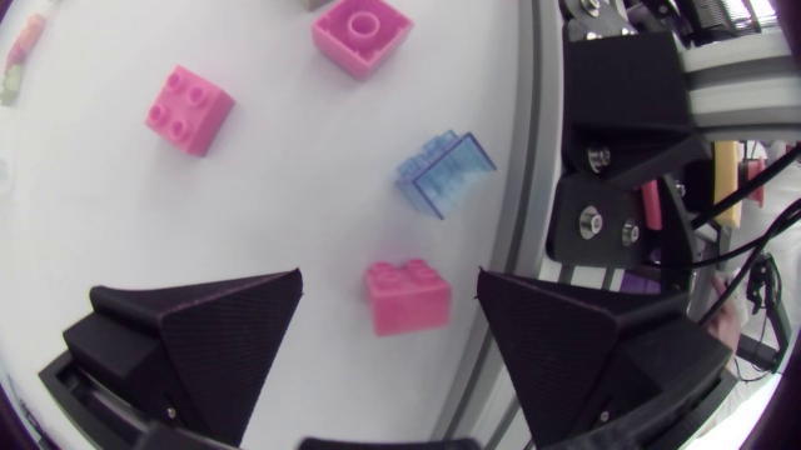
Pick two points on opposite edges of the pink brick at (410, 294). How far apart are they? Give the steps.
Physical size ≈ 3.1 cm
Edges: (369, 301), (449, 288)
Size in the image = √((449 − 369)² + (301 − 288)²) = 81 px
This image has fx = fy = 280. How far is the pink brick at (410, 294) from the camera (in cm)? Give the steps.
Distance from the camera = focal length × physical size ÷ size in the image = 280 × 3.1 ÷ 81 = 10.7 cm
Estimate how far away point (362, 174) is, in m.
0.129
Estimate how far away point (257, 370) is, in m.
0.068
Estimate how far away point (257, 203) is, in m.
0.121
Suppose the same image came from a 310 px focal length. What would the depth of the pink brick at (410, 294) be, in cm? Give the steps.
Distance from the camera = focal length × physical size ÷ size in the image = 310 × 3.1 ÷ 81 = 11.9 cm
